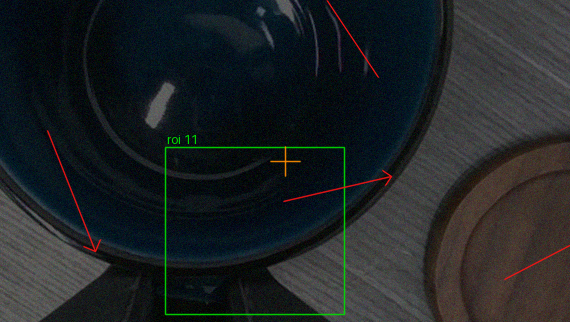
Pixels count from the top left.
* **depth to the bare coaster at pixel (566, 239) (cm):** 20.8
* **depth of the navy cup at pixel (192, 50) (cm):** 13.4
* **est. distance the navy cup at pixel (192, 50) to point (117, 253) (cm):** 5.4
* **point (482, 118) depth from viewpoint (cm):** 20.2
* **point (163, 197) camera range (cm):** 13.0
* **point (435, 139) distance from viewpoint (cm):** 20.2
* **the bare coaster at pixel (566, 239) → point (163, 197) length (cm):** 14.5
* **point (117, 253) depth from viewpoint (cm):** 10.2
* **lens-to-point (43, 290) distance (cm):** 19.9
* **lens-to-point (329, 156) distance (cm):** 12.3
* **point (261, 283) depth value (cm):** 10.6
